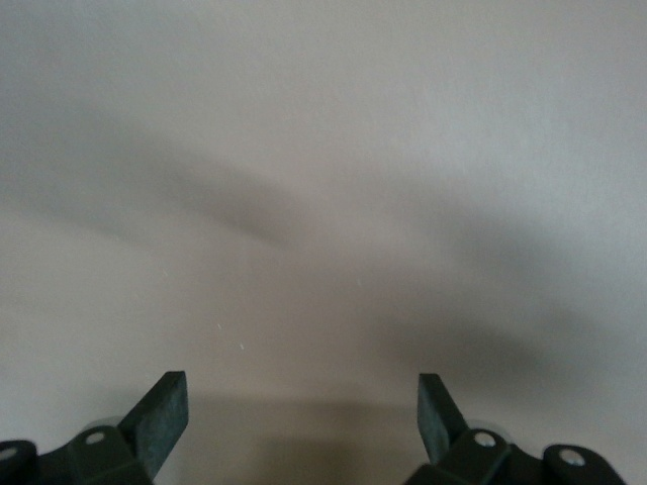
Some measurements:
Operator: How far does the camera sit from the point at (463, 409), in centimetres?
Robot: 36.2 cm
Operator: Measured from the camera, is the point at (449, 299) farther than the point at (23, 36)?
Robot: yes
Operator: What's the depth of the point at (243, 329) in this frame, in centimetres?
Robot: 31.5 cm
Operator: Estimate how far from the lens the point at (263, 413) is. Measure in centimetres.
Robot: 34.8 cm
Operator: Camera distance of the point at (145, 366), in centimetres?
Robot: 32.2 cm
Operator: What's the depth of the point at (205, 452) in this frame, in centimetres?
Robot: 36.2 cm
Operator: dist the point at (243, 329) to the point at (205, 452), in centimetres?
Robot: 14.0 cm
